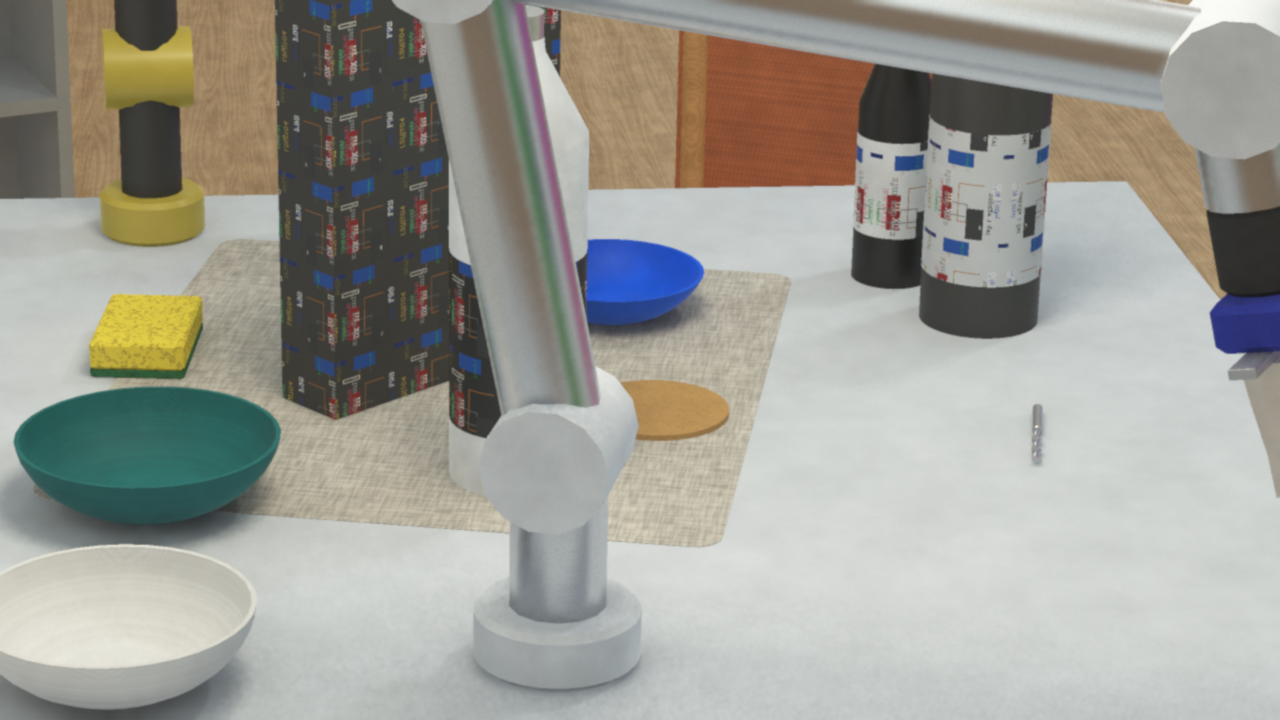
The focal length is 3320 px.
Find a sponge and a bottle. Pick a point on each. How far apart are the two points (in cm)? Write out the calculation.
Sponge: pixel (146, 336), depth ≈ 231.9 cm
Bottle: pixel (891, 178), depth ≈ 248.6 cm
Gap across the image ≈ 54.6 cm
Depth gap = 248.6 − 231.9 = 16.7 cm
Distance = √(gap across the image² + depth gap²) = √(54.6² + 16.7²) = 57.1 cm
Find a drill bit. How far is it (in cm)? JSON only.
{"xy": [1037, 431], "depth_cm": 224.2}
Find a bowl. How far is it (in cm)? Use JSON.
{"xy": [120, 623], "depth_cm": 193.2}
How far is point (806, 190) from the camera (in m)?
2.734
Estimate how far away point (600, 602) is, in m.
1.898
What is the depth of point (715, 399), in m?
2.289
